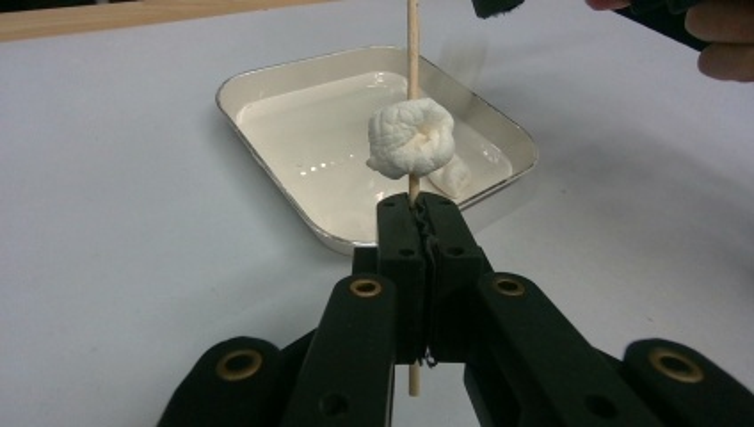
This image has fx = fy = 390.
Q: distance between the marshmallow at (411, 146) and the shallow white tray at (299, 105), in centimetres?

Somewhere around 15.7 centimetres.

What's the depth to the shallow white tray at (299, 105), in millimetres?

The camera is 248 millimetres from the shallow white tray at (299, 105).

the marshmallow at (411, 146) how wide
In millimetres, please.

roughly 24 millimetres

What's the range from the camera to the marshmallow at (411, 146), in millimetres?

I'd say 112 millimetres.

